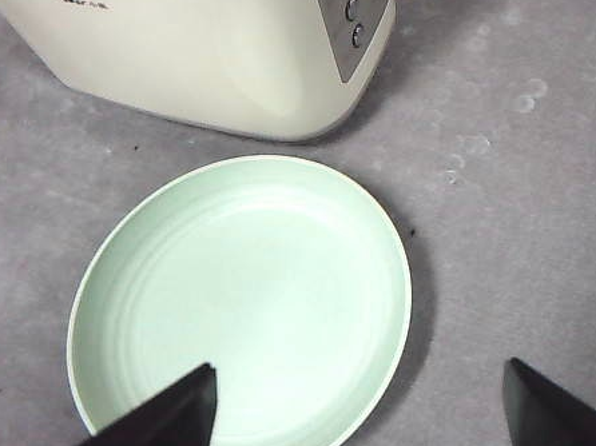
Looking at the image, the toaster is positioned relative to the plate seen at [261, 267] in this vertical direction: up.
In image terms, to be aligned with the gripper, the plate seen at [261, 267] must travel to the right.
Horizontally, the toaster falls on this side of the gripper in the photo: left
